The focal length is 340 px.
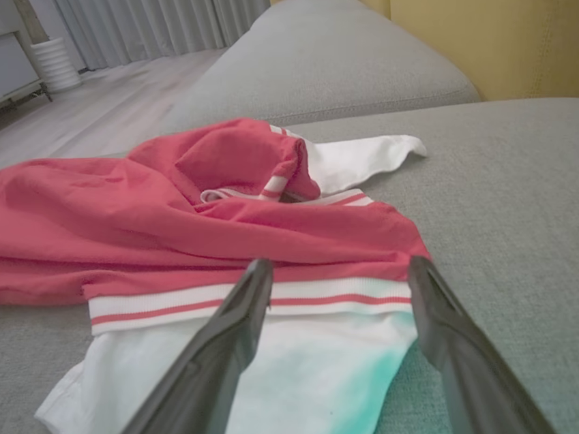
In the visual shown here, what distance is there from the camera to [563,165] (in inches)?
8.46

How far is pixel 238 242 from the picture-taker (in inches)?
6.64

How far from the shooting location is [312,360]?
13.3 cm

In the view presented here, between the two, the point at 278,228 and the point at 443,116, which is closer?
the point at 278,228

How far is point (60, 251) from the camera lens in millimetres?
202

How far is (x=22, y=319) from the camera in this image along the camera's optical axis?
19.3cm

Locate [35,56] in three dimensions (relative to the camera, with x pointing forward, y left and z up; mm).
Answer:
(2704, 1831, 1157)

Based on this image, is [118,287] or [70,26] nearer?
[118,287]

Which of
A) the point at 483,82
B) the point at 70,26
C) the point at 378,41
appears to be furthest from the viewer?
the point at 70,26

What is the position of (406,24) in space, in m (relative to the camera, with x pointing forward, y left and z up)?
(1.070, -0.374, 0.617)

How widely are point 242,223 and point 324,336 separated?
0.07m

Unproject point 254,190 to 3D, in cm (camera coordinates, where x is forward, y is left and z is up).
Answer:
(20.5, 2.0, 1.5)

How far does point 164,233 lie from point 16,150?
2174 mm

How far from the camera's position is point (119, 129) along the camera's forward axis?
1.84m

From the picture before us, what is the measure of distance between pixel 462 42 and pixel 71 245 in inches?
28.05

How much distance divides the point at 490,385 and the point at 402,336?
7.1cm

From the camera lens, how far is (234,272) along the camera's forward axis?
17.2cm

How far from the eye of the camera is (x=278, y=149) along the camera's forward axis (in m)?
0.20

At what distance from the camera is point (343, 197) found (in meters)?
0.20

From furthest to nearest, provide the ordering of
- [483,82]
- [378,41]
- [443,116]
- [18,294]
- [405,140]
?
[378,41] → [483,82] → [443,116] → [405,140] → [18,294]

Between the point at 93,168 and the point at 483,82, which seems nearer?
the point at 93,168

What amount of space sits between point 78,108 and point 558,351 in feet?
9.22

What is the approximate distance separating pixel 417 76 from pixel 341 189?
0.41 metres
